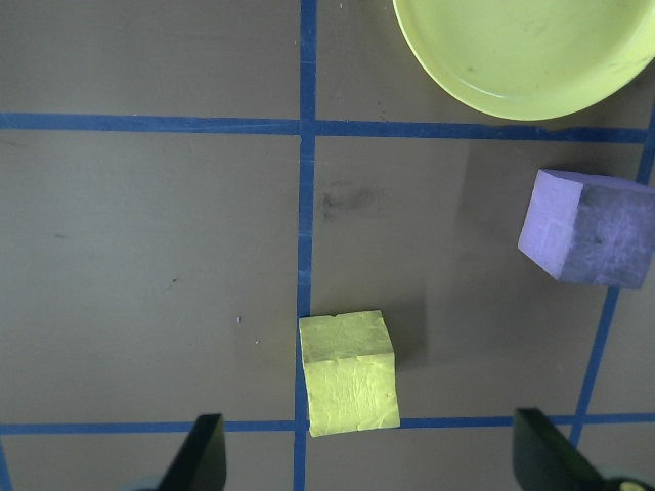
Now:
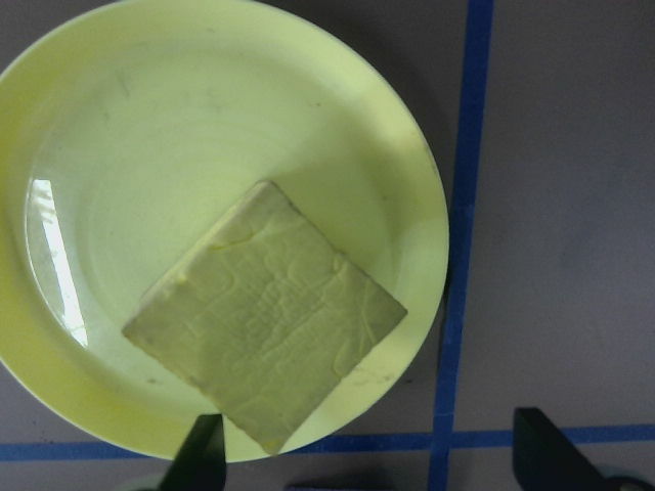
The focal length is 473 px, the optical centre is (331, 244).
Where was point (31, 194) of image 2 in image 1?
out of view
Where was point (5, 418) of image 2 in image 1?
[360, 99]
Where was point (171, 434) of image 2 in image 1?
[489, 101]
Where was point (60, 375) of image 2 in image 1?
[424, 49]
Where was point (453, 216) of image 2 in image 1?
out of view
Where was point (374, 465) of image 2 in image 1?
[603, 155]
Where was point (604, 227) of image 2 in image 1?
out of view
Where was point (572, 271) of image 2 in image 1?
out of view
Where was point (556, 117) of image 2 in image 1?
out of view
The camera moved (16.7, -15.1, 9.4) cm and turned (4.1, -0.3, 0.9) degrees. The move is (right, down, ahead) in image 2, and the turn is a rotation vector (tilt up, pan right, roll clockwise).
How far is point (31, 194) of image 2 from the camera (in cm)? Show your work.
Same point in image 1: out of view, so can't triangulate
Depth by eye ≈ 18.5 cm
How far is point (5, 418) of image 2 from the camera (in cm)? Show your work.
Same point in image 1: (360, 99)
Lens distortion: small
Without the rotation = (360, 99) rotated by (-4.1, 0.3, -0.9) degrees = (360, 135)
Parallax in x = 360 - 5 = 355 px
Pixels from centre = 360 - 331 = 29 px
Depth = (focal length × move right - pixels from centre × move ahead) / parallax = (473 × 16.7 - 29 × 9.4) / 355 = (7899.1 - 272.6) / 355 = 7626.5 / 355 = 21.5 cm
